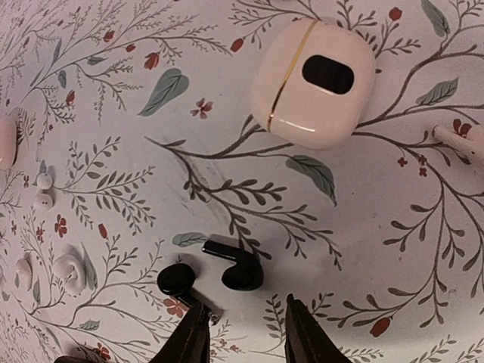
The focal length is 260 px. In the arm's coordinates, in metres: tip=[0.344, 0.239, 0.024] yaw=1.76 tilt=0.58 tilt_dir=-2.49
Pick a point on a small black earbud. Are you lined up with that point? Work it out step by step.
Small black earbud: at (244, 276)
Going straight down, the gripper lands at: (256, 297)
Error right in the image ≈ -0.003 m
Error up in the image ≈ 0.013 m
Image right, in the arm's axes = (cos(yaw), sin(yaw)) = (cos(1.76), sin(1.76)) = (-0.188, 0.982)
Image up, in the arm's axes = (-sin(yaw), cos(yaw)) = (-0.982, -0.188)
Move = error right * image right + error up * image up = -0.003 * (-0.188, 0.982) + 0.013 * (-0.982, -0.188) = (-0.012, -0.005) m
New position = tip + move = (0.344, 0.239) + (-0.012, -0.005) = (0.332, 0.234) m
Length of the move = sqrt((-0.012)^2 + (-0.005)^2) = 0.013 m
Lined up (within 0.02 m)? 0.013 < 0.02, so yes
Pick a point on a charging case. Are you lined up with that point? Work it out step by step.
Charging case: at (313, 85)
Going straight down, the gripper lands at: (256, 297)
Error right in the image ≈ 0.028 m
Error up in the image ≈ 0.084 m
Image right, in the arm's axes = (cos(yaw), sin(yaw)) = (cos(1.76), sin(1.76)) = (-0.188, 0.982)
Image up, in the arm's axes = (-sin(yaw), cos(yaw)) = (-0.982, -0.188)
Move = error right * image right + error up * image up = 0.028 * (-0.188, 0.982) + 0.084 * (-0.982, -0.188) = (-0.088, 0.012) m
New position = tip + move = (0.344, 0.239) + (-0.088, 0.012) = (0.256, 0.251) m
Length of the move = sqrt((-0.088)^2 + 0.012^2) = 0.089 m
Lined up (within 0.02 m)? 0.089 >= 0.02, so no
